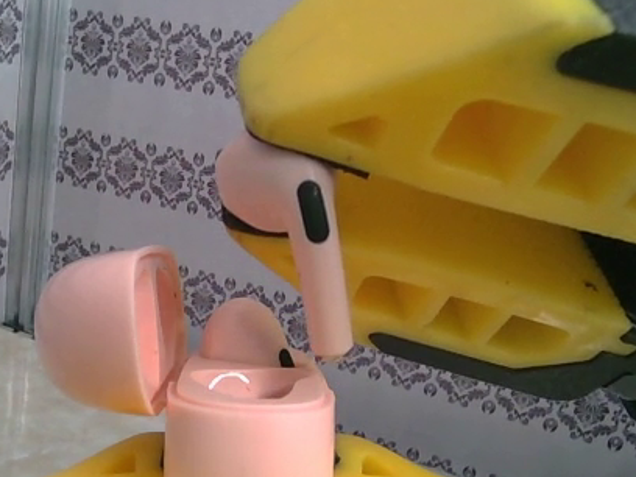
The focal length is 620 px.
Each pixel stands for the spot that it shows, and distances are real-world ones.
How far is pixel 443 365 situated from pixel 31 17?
707 mm

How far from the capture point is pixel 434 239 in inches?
3.64

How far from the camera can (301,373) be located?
8.1 cm

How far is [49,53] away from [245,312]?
69.3 centimetres

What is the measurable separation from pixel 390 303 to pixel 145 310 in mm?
41

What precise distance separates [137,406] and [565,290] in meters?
0.064

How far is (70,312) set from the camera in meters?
0.073

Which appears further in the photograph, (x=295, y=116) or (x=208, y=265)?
(x=208, y=265)

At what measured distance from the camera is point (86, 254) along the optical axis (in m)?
0.731

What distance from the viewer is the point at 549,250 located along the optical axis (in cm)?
9.9

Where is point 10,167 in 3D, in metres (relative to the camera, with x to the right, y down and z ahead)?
(-0.366, -0.085, 0.692)

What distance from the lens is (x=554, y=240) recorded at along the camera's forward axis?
101 millimetres

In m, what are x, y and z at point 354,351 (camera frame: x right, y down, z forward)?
(0.038, 0.122, 0.671)

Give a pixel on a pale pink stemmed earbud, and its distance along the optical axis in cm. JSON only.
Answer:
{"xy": [321, 273], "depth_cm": 7.5}

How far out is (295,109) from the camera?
0.072 m

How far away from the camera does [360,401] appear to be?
2.233 feet

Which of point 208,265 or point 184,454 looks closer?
point 184,454

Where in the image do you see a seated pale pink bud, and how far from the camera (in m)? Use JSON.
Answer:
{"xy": [247, 334], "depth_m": 0.087}
